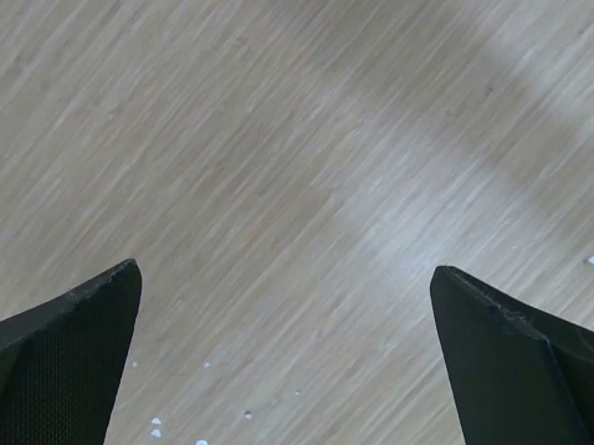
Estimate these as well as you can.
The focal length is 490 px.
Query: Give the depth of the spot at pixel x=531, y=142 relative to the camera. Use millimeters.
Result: 371 millimetres
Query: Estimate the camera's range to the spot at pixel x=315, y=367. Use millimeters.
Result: 397 millimetres
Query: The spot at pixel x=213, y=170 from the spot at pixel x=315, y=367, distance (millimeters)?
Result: 177 millimetres
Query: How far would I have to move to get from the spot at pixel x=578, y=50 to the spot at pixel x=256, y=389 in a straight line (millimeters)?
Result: 365 millimetres
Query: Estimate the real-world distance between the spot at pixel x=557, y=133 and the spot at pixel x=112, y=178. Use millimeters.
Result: 348 millimetres
